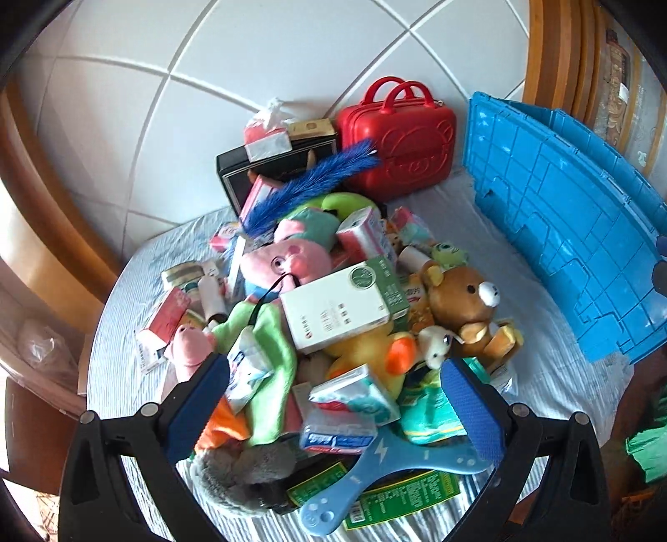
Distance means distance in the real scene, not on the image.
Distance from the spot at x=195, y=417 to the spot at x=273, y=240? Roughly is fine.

Roughly 45 centimeters in a straight line.

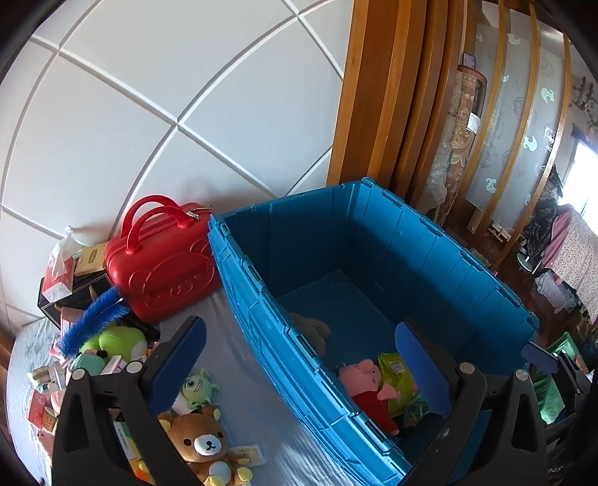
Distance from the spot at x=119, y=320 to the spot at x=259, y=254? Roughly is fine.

Roughly 41 centimeters in a straight line.

